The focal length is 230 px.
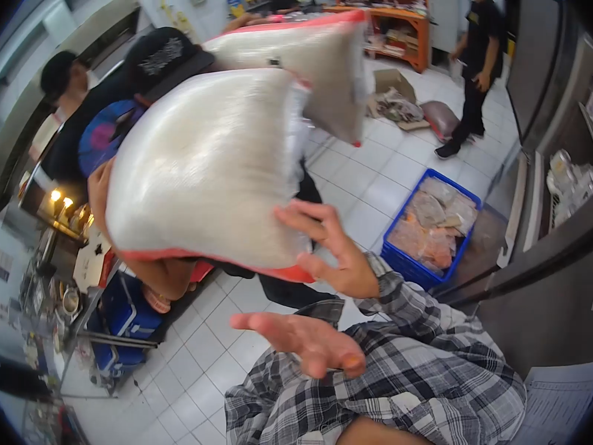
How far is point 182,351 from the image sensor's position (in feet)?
4.943

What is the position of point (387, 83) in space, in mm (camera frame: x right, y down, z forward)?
(995, -1514, 2000)

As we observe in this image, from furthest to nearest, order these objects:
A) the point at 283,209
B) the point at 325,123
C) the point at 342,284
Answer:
the point at 325,123 > the point at 283,209 > the point at 342,284

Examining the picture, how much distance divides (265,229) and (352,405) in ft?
0.790

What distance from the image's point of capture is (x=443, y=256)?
0.999 metres

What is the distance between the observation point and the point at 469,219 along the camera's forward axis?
100.2 cm

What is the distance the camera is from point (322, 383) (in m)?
0.246

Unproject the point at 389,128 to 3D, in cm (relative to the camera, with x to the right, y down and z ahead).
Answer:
(86.9, -87.4, 186.6)

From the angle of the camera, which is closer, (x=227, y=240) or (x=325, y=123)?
(x=227, y=240)

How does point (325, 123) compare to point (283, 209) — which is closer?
point (283, 209)

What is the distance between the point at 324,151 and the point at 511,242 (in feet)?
5.511

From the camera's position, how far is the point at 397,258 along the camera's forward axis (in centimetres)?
113.5

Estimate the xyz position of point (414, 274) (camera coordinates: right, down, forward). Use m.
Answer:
(0.654, 0.291, 1.124)

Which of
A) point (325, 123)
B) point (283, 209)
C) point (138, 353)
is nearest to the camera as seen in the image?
point (283, 209)

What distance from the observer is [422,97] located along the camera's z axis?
1.850m

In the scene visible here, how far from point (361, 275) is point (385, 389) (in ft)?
0.458

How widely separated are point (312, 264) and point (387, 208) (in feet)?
5.137

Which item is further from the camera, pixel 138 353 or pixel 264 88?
pixel 138 353

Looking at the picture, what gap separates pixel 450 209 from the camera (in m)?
1.064

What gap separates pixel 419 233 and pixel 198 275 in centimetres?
139.0

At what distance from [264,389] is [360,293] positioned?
236 millimetres

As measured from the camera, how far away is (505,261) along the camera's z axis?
442 mm

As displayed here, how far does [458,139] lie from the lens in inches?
59.85
